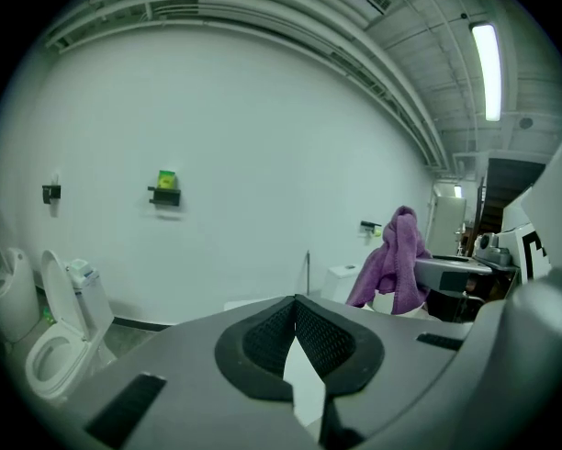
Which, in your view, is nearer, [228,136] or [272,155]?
[228,136]

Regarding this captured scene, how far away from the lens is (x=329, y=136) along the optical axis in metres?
1.049

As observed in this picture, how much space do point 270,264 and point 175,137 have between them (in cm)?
109.5

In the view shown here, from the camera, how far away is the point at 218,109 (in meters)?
0.726

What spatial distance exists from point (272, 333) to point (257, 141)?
1023mm

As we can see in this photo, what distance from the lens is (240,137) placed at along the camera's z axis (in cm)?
81.8

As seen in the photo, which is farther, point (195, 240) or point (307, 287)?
point (307, 287)

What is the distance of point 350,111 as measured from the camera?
1.081 meters

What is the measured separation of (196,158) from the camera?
0.751 m

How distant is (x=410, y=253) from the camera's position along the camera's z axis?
12.1 cm

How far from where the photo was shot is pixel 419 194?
1964mm

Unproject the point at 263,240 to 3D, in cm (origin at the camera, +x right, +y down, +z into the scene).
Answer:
(-13.1, 11.1, 101.2)

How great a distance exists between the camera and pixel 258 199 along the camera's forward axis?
94.5cm

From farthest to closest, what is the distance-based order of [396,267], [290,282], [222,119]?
[290,282] > [222,119] > [396,267]

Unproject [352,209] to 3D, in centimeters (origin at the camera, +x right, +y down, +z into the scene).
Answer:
(71.2, -15.5, 129.3)

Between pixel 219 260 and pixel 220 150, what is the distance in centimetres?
72.9

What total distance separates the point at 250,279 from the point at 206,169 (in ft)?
2.742

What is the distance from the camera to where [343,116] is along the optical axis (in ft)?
3.493

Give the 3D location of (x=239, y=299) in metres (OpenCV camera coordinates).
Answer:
(-0.342, 0.600, 1.026)

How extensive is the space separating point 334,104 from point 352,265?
1478 mm

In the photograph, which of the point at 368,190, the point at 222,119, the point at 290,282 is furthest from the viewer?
the point at 368,190

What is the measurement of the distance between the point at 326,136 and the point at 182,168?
43.79 inches

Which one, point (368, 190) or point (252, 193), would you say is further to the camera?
point (368, 190)
